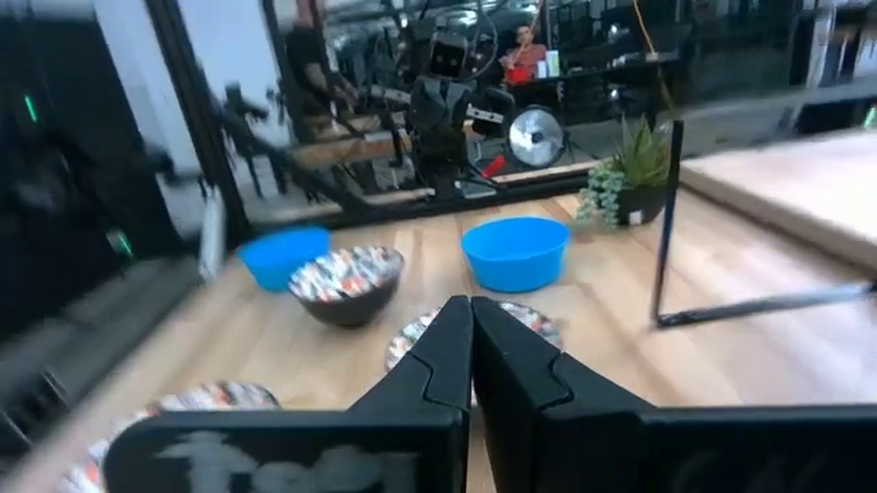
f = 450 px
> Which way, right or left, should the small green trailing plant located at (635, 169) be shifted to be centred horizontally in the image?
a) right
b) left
b) left
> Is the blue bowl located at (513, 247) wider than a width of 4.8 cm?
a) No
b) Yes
b) Yes
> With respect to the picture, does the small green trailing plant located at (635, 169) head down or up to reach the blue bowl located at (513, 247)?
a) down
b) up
a) down
